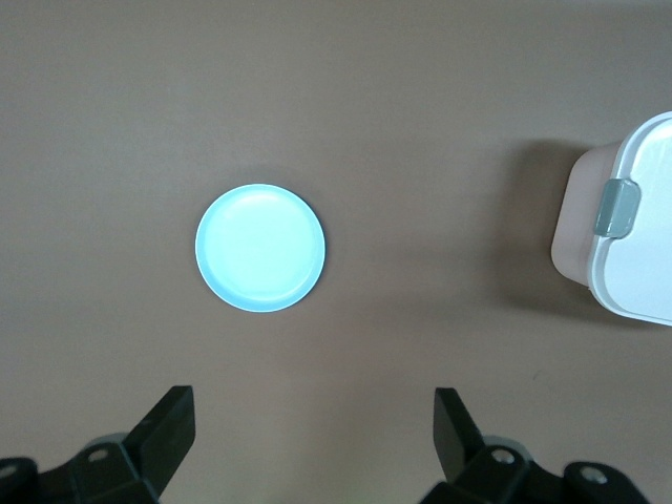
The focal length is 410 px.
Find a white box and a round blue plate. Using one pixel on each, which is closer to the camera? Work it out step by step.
White box: pixel (643, 247), depth ~ 46.0 cm
Round blue plate: pixel (260, 248), depth ~ 59.9 cm
Comparison: 46.0 < 59.9
Answer: white box
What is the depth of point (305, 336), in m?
0.622
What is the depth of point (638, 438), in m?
0.665
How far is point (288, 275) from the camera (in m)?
0.604
